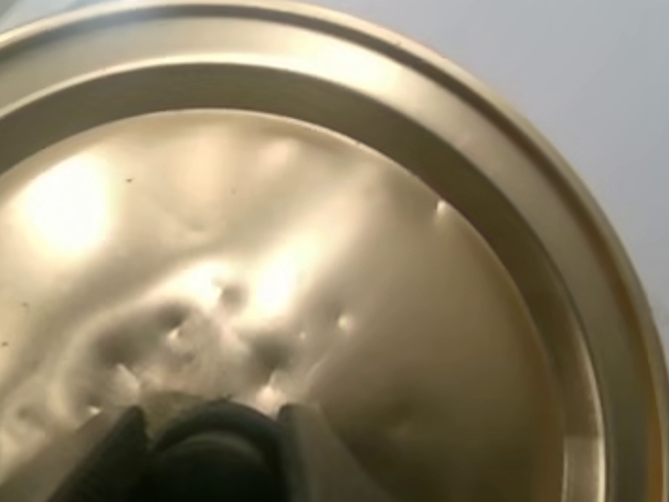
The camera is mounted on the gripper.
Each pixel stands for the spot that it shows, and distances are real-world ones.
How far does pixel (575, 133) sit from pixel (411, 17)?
0.111 metres
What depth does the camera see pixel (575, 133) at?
0.415 metres
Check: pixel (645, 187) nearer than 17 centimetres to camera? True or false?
False
